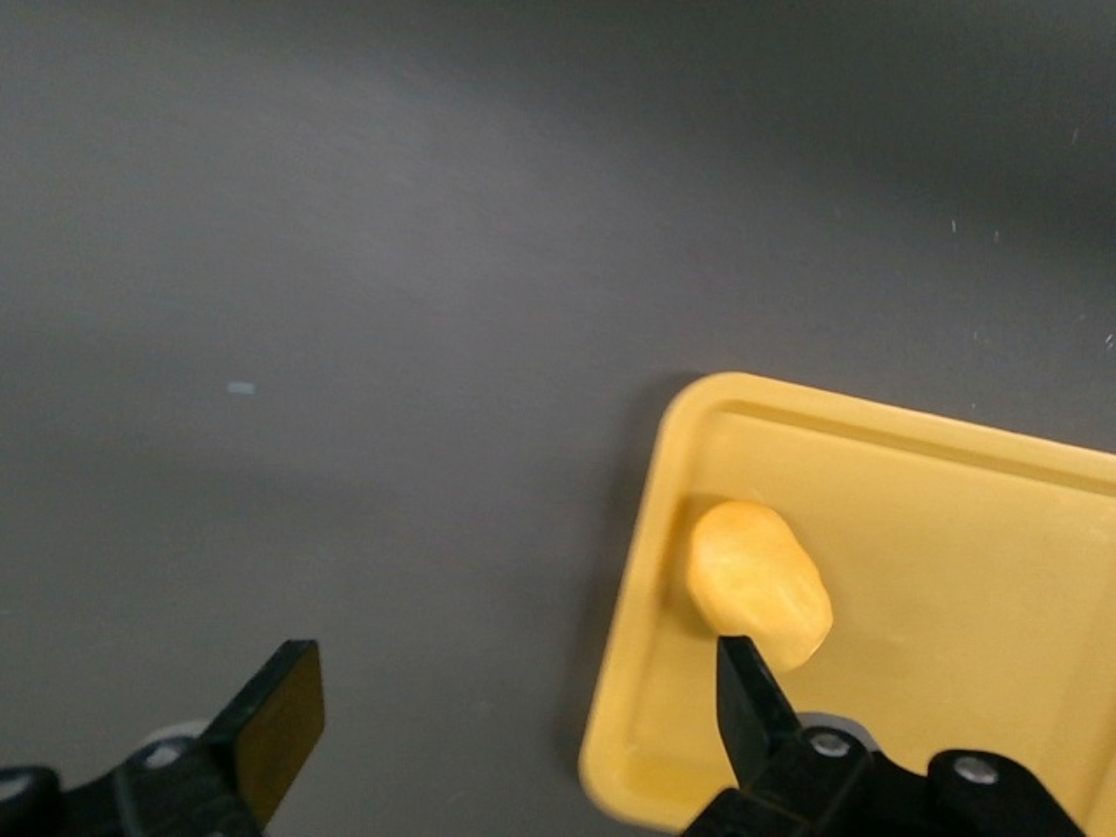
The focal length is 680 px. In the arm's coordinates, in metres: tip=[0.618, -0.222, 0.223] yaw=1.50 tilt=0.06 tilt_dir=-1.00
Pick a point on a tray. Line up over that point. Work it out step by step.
Tray: pixel (977, 523)
Where the gripper would land: (564, 485)
Gap right in the picture ≈ 0.230 m
Gap up in the picture ≈ -0.023 m
Picture right, in the arm's axes = (cos(yaw), sin(yaw)) = (cos(1.50), sin(1.50)) = (0.071, 0.997)
Picture up, in the arm's axes = (-sin(yaw), cos(yaw)) = (-0.997, 0.071)
Move = gap right · picture right + gap up · picture up = 0.230 · (0.071, 0.997) + (-0.023) · (-0.997, 0.071) = (0.039, 0.228) m
New position = tip + move = (0.618, -0.222) + (0.039, 0.228) = (0.657, 0.006) m
Distance to move = √(0.039² + 0.228²) = 0.231 m
Lined up before the move (within 0.02 m)? 0.231 ≥ 0.02, so no
